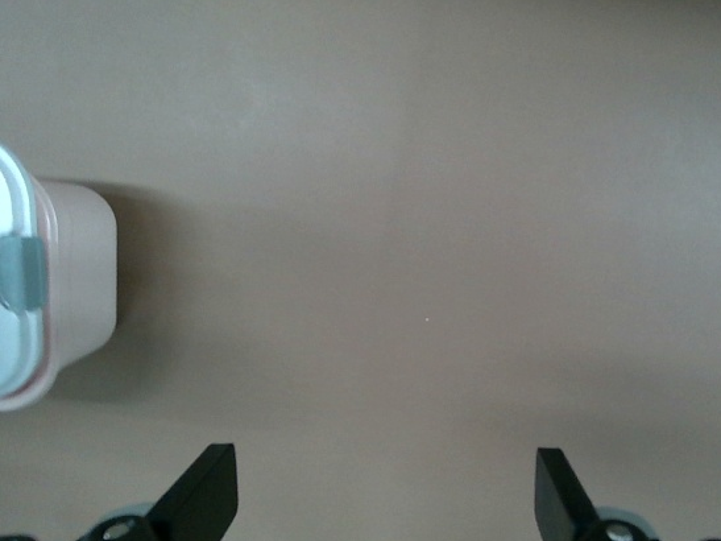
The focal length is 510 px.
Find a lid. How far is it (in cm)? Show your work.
Location: (21, 247)
Edge pixels: (23, 170), (23, 384)
Span in the image = 384 - 170 = 214 px
True span ≈ 19.2 cm
Depth = focal length * true span / span in the image = 510 * 19.2 / 214 = 45.8 cm
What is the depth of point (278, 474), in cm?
62.9
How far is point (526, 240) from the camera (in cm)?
58.5
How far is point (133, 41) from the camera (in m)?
0.572
